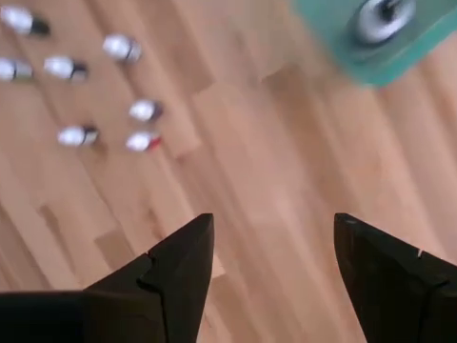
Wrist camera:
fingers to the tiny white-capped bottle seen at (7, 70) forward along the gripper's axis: 23cm.
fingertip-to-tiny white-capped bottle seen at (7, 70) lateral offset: 25cm left.
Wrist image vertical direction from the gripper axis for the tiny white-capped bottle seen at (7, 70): Up.
